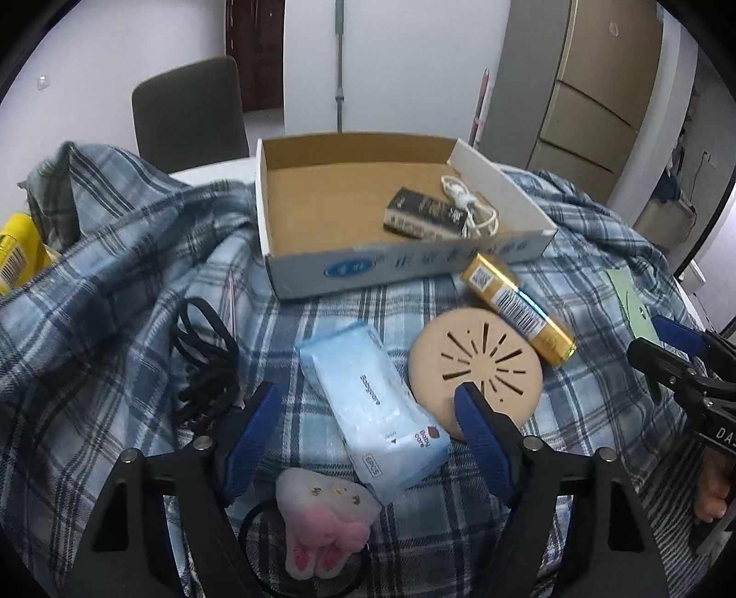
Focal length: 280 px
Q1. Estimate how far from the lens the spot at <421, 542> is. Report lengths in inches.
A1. approximately 3.9 in

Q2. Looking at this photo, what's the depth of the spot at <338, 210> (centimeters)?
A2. approximately 23.3 cm

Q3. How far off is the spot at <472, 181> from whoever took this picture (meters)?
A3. approximately 0.297 m

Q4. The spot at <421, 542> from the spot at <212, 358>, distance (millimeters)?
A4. approximately 137 mm

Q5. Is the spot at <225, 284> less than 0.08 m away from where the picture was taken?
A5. no

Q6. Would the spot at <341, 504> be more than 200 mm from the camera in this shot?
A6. no

